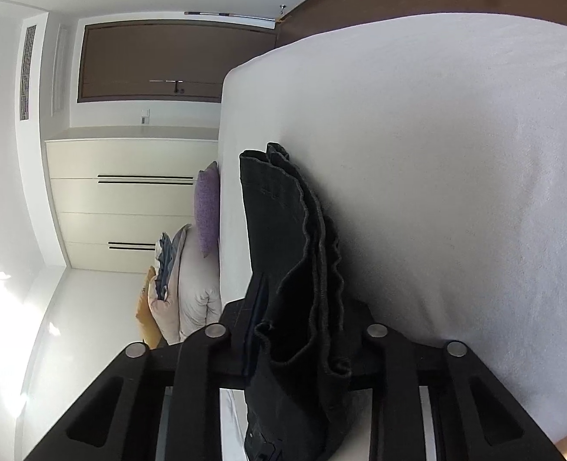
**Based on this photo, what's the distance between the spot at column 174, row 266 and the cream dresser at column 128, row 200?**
5.1 ft

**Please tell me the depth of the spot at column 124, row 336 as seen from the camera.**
6.9 ft

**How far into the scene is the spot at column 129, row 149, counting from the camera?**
7.4 ft

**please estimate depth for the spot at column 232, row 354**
0.3 ft

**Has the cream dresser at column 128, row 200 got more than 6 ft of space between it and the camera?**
yes

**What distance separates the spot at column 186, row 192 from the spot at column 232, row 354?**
9.1 ft

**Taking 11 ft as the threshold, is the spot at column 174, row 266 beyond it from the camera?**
no

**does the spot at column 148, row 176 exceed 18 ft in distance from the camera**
no

